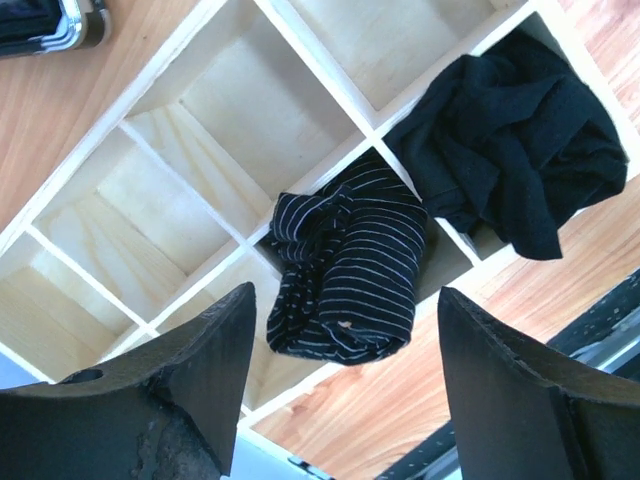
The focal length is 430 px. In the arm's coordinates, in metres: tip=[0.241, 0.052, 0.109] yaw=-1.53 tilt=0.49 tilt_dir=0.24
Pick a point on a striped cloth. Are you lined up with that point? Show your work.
Striped cloth: at (345, 237)
Going straight down, the gripper lands at: (357, 250)
Gap right in the image ≈ -0.007 m
Gap up in the image ≈ 0.001 m
Image right, in the arm's axes = (cos(yaw), sin(yaw)) = (cos(-1.53), sin(-1.53)) = (0.041, -0.999)
Image up, in the arm's axes = (-sin(yaw), cos(yaw)) = (0.999, 0.041)
Move = gap right × image right + gap up × image up = -0.007 × (0.041, -0.999) + 0.001 × (0.999, 0.041) = (0.001, 0.007) m
New position = tip + move = (0.241, 0.052) + (0.001, 0.007) = (0.242, 0.059) m
Distance to move = √(0.001² + 0.007²) = 0.007 m
Lined up (within 0.02 m)? 0.007 < 0.02, so yes
